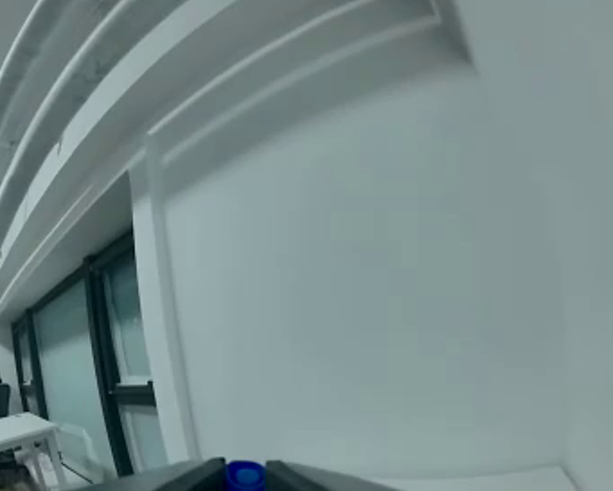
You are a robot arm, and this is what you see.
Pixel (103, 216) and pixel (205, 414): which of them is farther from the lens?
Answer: pixel (103, 216)
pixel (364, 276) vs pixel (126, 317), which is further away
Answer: pixel (126, 317)
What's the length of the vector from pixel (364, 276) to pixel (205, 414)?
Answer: 58.5 cm
